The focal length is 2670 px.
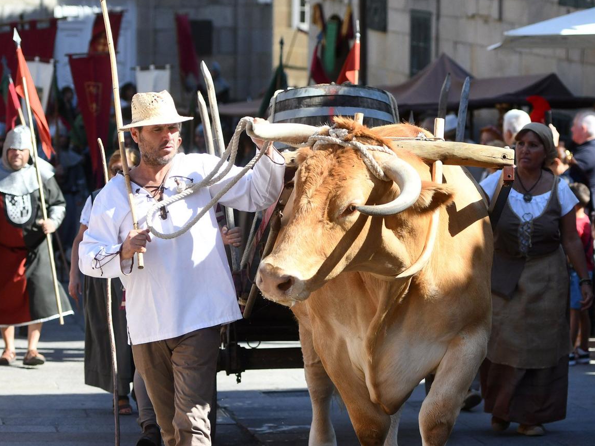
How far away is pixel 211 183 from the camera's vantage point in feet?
36.5

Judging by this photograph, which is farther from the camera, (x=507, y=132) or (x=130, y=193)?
(x=507, y=132)

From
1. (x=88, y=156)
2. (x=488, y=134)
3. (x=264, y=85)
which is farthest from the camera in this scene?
(x=264, y=85)

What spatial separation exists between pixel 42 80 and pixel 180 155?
15.5 m

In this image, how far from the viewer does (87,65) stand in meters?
27.7

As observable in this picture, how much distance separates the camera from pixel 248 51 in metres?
52.3

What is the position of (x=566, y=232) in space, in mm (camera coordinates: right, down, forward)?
(1518, 51, 15029)

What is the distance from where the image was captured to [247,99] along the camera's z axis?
173ft

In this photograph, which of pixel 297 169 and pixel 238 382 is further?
pixel 238 382

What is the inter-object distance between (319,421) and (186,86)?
32931 mm

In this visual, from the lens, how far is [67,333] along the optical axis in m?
23.4

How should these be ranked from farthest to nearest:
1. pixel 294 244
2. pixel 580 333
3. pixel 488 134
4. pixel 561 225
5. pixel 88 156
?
pixel 88 156, pixel 488 134, pixel 580 333, pixel 561 225, pixel 294 244

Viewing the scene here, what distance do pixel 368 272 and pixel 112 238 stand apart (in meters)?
1.09

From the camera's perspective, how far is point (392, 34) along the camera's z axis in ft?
148

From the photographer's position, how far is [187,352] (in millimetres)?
11010

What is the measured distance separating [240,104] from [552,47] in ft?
37.6

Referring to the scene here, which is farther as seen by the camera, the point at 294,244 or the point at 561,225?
the point at 561,225

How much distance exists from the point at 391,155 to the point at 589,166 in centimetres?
1097

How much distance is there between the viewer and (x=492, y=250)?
488 inches

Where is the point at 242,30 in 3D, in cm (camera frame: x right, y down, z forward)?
(-107, -377, 5216)

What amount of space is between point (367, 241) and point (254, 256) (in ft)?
11.1

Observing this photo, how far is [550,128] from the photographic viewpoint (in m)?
15.2

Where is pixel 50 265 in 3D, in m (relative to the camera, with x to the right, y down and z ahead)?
(-1.86, 0.32, 20.05)
